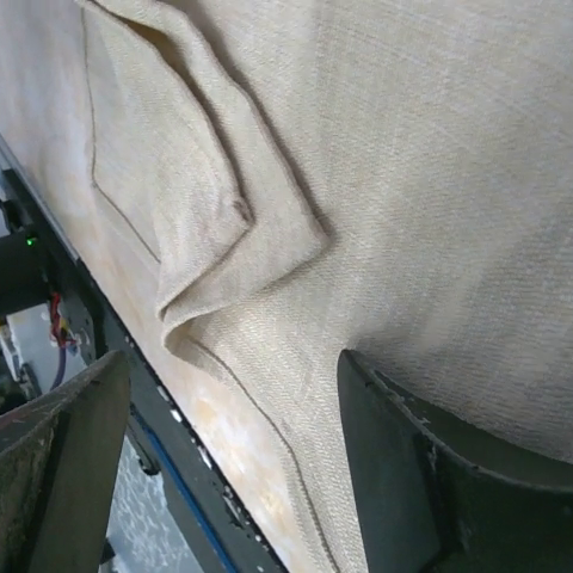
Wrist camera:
The forward distance from the fingertips along the approach axis to the cloth at (x=427, y=184) is 6 mm.
The side offset from the fingertips to the cloth at (x=427, y=184) works out to 42 mm right.
